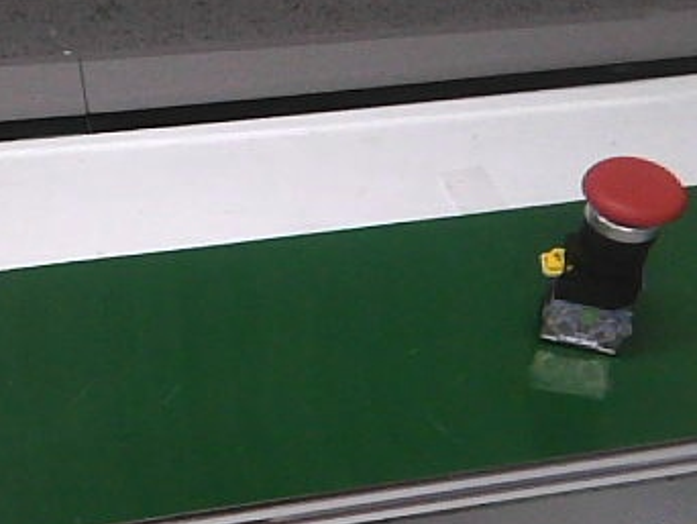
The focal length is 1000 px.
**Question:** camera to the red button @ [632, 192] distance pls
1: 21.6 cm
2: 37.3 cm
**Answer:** 2

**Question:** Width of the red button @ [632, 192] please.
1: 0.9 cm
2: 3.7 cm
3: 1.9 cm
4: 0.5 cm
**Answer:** 2

